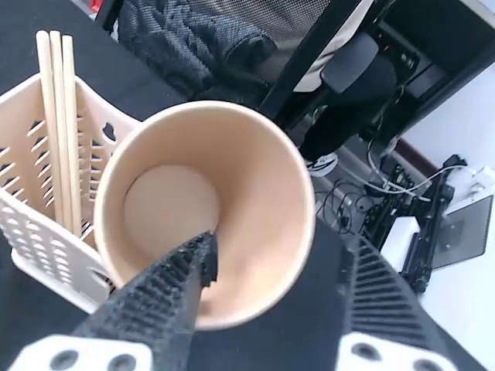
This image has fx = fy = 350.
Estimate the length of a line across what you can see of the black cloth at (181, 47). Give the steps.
Real size ~ 28.5 cm
Endpoints: (118, 26), (250, 71)
Size in pixels = sqrt((250 - 118)**2 + (71 - 26)**2) = 139 px
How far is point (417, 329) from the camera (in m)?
0.083
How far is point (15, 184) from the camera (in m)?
0.208
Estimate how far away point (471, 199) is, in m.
1.021
